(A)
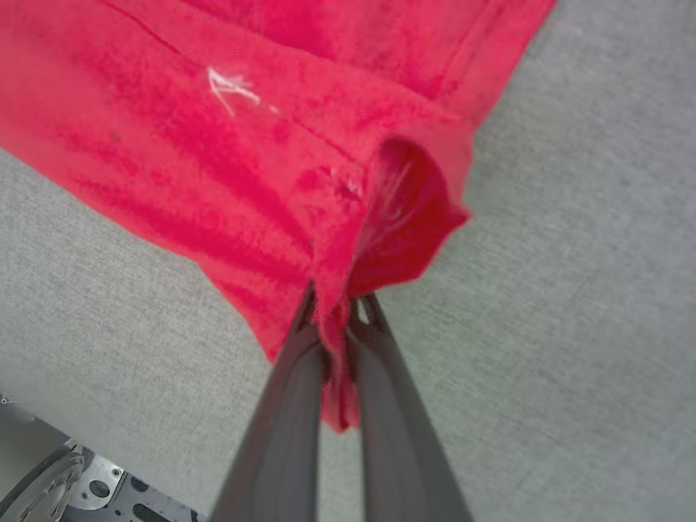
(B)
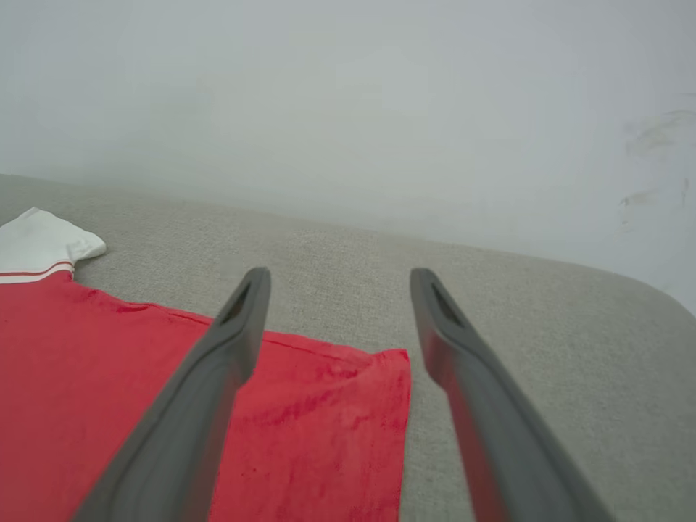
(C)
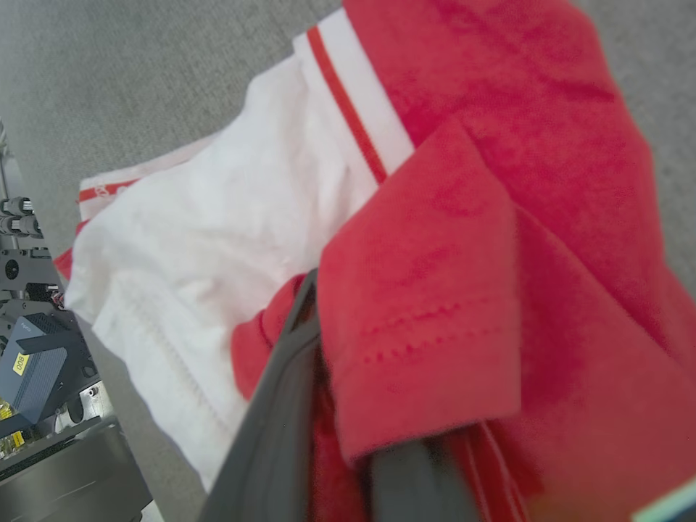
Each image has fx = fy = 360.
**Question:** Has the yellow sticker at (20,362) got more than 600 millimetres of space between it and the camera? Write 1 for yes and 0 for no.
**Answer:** 0

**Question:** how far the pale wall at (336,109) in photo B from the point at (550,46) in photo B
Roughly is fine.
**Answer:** 285 millimetres

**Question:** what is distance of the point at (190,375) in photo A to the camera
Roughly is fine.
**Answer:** 143 millimetres

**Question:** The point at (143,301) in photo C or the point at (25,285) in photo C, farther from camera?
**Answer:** The point at (25,285) in photo C

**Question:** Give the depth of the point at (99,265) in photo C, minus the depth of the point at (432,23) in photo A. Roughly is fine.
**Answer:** 26 millimetres

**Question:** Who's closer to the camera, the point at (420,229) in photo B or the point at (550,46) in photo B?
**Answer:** The point at (550,46) in photo B

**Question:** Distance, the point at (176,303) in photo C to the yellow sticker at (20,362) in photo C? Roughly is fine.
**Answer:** 406 millimetres

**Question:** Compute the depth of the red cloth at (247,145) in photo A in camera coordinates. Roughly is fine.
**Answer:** 118 millimetres

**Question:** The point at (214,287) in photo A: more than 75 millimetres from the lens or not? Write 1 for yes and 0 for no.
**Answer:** 1

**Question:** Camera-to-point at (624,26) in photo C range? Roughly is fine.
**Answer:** 91 millimetres

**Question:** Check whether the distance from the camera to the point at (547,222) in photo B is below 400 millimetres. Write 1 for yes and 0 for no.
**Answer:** 0

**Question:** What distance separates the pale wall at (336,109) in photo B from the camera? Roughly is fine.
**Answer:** 521 millimetres

